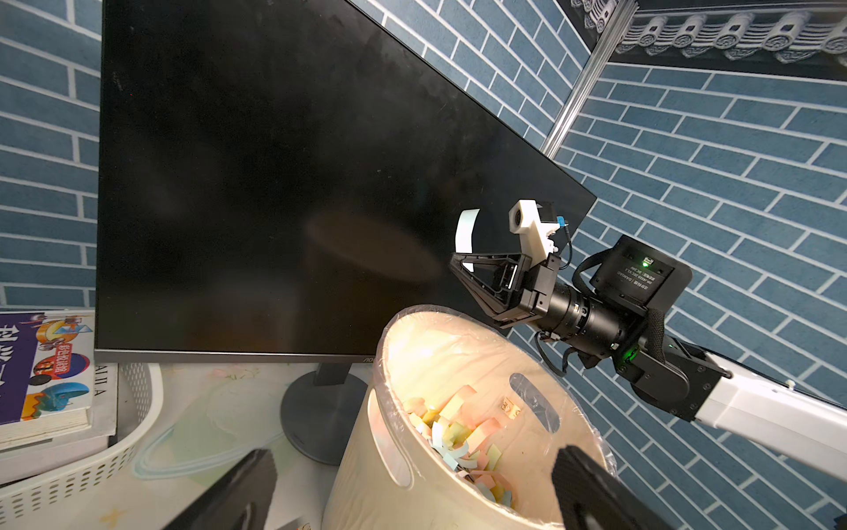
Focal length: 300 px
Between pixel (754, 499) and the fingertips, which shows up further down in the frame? pixel (754, 499)
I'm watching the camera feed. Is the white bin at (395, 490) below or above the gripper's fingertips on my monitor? below
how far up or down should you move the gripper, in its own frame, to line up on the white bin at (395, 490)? down: 6.7 in
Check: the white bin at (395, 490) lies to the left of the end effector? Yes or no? yes
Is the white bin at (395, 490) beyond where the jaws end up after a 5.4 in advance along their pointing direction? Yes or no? no
